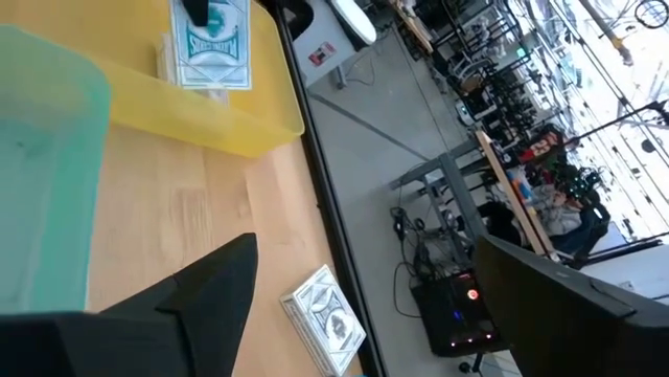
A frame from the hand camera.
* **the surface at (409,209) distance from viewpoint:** 2.83 meters
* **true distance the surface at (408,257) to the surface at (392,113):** 1.72 meters
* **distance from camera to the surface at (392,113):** 3.58 meters
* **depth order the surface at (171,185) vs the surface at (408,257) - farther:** the surface at (408,257)
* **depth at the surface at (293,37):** 0.63 meters
